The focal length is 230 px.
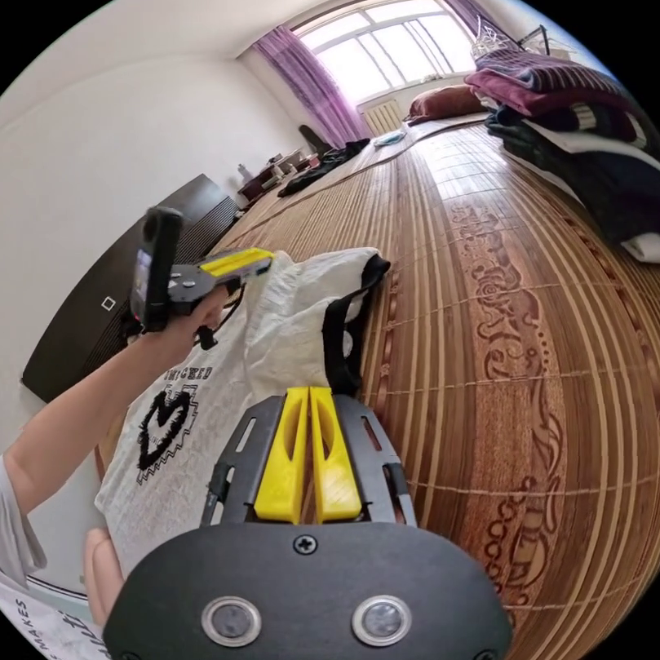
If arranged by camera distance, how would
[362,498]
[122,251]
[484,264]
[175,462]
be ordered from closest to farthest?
[362,498]
[484,264]
[175,462]
[122,251]

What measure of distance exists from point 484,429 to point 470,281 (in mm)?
132

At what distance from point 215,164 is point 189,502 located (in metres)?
2.96

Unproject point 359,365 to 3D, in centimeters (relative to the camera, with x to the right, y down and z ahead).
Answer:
(2.7, 3.2, 20.8)

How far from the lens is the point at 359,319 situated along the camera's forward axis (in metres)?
0.25

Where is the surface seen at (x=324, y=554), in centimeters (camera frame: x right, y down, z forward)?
(0.0, 4.6, 3.3)

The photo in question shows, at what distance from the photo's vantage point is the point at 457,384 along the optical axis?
14.3 cm

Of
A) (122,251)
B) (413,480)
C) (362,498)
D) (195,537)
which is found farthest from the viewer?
(122,251)

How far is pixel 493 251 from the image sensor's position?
18.8cm

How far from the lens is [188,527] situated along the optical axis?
16.9cm

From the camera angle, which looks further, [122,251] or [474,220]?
[122,251]

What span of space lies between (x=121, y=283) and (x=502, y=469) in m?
2.08

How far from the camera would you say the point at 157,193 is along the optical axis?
5.007ft

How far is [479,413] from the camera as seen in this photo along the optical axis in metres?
0.12

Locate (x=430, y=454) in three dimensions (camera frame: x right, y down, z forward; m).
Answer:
(0.066, 0.077, 0.124)

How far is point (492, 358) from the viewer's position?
13.6 cm

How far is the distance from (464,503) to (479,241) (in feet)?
0.77

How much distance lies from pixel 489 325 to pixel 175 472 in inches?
16.38

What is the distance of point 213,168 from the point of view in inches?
78.29

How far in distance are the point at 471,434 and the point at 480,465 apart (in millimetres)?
20

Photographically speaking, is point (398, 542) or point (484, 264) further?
point (484, 264)

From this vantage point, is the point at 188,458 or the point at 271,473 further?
the point at 188,458

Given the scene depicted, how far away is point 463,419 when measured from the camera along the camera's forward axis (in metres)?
0.12
